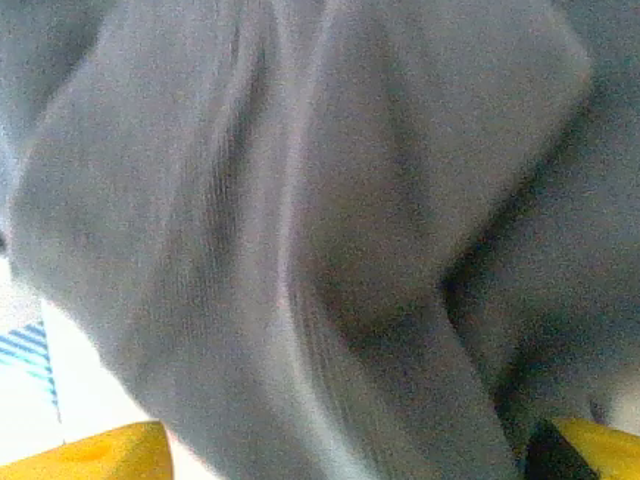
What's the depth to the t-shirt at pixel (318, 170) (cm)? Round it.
9 centimeters or so.
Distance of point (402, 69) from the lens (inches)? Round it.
It's roughly 4 inches from the lens.
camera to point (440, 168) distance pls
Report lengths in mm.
It's 92 millimeters away.
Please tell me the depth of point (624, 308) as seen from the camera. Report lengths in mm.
Roughly 92 millimeters.
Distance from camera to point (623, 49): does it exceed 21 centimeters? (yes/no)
no
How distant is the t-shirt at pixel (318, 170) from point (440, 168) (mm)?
About 20 millimeters apart.
